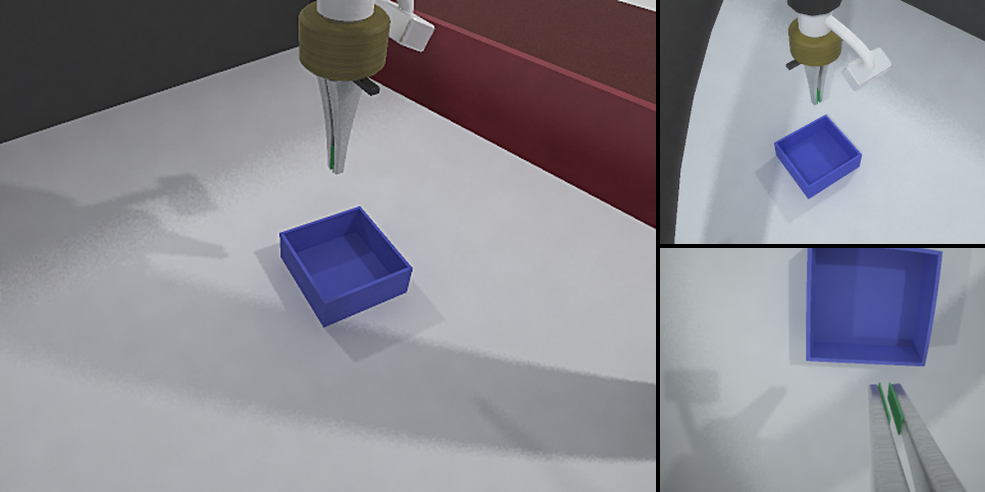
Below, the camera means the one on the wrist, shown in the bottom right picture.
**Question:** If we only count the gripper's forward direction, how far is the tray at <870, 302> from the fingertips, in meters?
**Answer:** 0.160 meters.

